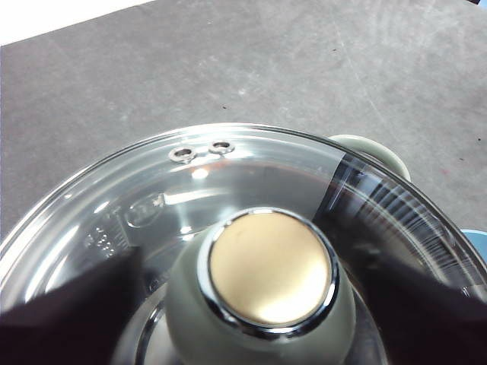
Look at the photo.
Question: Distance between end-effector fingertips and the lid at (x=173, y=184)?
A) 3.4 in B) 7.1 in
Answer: A) 3.4 in

